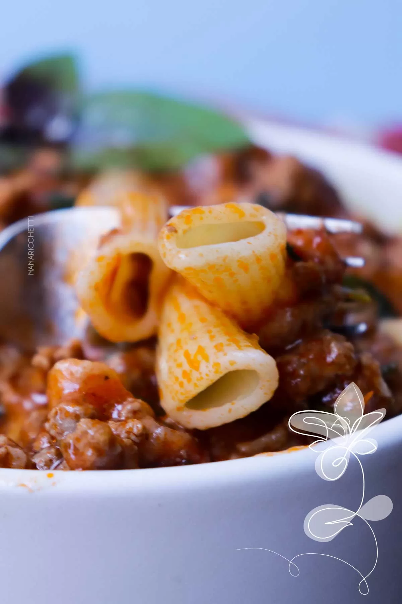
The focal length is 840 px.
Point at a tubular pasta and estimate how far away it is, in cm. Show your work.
Pixel: (208, 363)
Endpoints: (169, 290), (240, 416)
Size in the image = sqrt((240 - 169)**2 + (416 - 290)**2) = 145 px
Physical size ~ 2.1 cm
Distance from the camera = focal length * physical size / size in the image = 840 * 2.1 / 145 = 12.2 cm
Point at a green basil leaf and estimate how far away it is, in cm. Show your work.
Pixel: (149, 132)
Endpoints: (77, 133), (245, 132)
Size in the image = sqrt((245 - 77)**2 + (133 - 132)**2) = 168 px
Physical size ~ 3.8 cm
Distance from the camera = focal length * physical size / size in the image = 840 * 3.8 / 168 = 19.0 cm
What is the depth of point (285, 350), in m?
0.125
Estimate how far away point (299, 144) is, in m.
0.173
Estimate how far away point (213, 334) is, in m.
0.119
